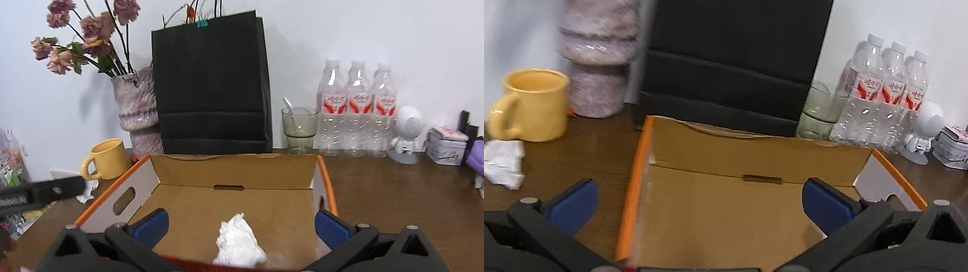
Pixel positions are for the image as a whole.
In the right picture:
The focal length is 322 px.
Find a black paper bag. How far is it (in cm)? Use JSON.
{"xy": [740, 29], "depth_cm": 45.7}
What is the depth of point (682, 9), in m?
0.45
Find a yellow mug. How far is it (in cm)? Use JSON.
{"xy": [533, 103], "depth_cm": 38.0}
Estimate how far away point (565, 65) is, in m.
0.58
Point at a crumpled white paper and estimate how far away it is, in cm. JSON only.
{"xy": [487, 158], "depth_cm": 31.8}
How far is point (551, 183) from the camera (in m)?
0.34
